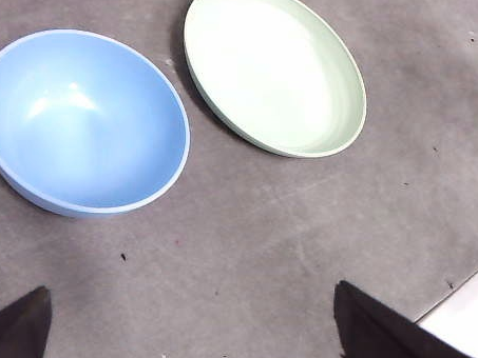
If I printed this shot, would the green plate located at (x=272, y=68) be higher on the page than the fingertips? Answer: yes
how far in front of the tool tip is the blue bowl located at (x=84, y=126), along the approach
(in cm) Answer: 24.5 cm
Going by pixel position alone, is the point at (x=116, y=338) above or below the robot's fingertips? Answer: below
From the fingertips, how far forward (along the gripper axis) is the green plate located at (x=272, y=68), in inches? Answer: 15.2 in
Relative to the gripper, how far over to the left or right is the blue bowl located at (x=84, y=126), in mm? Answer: left by 83 mm
